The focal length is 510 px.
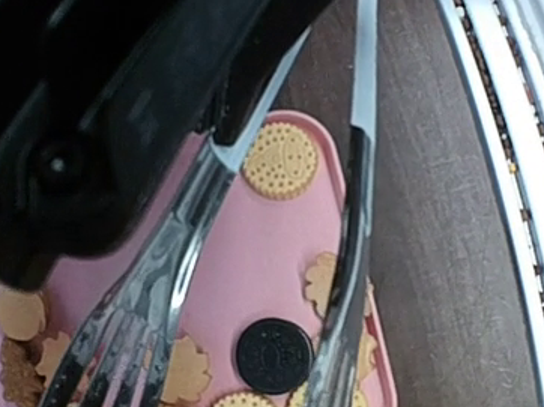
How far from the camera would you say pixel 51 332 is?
31.9 cm

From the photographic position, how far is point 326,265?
0.957 feet

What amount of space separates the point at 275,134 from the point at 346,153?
1.87 inches

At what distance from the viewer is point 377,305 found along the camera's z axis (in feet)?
0.981

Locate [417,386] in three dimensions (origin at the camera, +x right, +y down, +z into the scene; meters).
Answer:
(0.087, 0.112, 0.286)

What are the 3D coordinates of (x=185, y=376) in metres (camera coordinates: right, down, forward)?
(-0.053, 0.104, 0.291)

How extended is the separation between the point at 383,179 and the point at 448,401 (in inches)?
5.74

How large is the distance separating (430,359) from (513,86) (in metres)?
0.191

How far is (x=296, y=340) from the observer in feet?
0.936

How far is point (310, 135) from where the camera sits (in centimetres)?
31.6

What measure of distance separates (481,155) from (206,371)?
0.220 metres

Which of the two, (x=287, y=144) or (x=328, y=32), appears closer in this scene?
(x=287, y=144)

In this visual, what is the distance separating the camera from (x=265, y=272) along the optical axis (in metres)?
0.311

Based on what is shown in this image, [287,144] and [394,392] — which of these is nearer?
[394,392]

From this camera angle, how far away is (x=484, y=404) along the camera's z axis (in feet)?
0.909

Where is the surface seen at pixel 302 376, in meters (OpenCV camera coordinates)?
(0.017, 0.100, 0.281)

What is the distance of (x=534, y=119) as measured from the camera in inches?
12.11

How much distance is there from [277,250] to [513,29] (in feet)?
0.756

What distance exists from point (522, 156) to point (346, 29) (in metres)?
0.150

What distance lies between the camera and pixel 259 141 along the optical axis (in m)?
0.317

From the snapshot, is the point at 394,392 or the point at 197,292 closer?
the point at 394,392

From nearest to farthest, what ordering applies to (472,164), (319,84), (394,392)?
1. (394,392)
2. (472,164)
3. (319,84)

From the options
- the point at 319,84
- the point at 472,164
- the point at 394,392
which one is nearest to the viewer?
the point at 394,392
